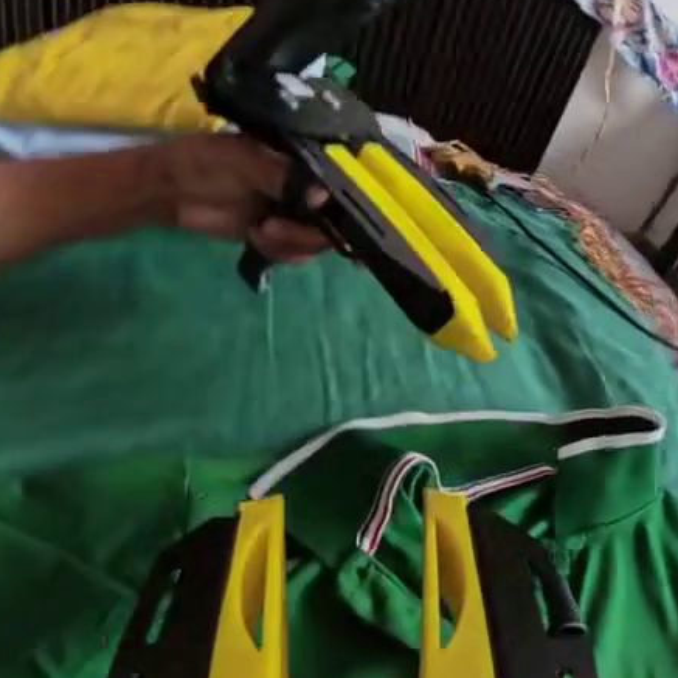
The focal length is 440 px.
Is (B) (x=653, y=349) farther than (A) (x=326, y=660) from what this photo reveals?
Yes

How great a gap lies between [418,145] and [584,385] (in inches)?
25.04

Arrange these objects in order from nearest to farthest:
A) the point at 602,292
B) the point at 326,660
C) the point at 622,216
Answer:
the point at 326,660 < the point at 602,292 < the point at 622,216

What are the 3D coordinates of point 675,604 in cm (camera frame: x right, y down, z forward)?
(28.6, 19.2, 24.8)

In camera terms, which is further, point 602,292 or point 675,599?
point 602,292

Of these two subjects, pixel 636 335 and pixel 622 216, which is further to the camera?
pixel 622 216

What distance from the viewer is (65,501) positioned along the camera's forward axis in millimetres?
256

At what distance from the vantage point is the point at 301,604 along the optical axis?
22.3 cm

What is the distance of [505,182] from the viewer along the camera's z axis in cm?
87.0

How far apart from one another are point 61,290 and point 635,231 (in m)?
1.662

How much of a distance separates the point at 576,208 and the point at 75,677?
43.26 inches

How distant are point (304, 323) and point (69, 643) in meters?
0.346

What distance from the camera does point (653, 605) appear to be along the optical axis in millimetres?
246

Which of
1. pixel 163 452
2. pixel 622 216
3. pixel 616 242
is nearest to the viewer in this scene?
pixel 163 452

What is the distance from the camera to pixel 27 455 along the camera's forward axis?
0.286 meters

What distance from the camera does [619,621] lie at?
23.6 cm

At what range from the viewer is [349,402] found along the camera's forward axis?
1.247 feet

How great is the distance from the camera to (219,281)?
1.584 ft

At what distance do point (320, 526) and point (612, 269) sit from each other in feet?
2.305

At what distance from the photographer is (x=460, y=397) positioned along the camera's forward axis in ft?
1.343

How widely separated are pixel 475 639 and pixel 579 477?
27.0 centimetres

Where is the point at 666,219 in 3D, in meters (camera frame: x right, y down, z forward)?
(1.083, -0.509, 1.292)

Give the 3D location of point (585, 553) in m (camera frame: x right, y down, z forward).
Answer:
(0.192, 0.150, 0.272)
